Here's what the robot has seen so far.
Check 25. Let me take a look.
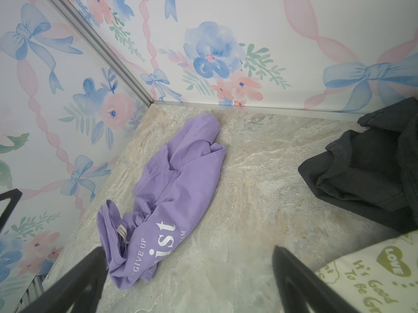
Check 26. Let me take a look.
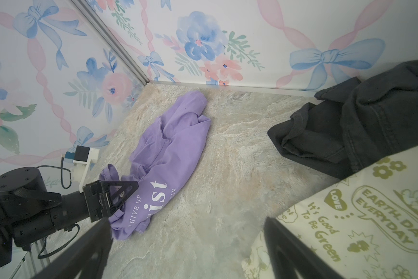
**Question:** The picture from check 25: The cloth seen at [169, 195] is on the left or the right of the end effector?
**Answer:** left

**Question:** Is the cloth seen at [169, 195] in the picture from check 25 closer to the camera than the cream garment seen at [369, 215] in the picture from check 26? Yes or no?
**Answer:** no

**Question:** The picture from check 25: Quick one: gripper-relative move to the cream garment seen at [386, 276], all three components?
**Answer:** right 9 in, then down 5 in, then forward 2 in

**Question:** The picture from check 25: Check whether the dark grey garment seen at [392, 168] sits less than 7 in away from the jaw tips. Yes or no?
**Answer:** no

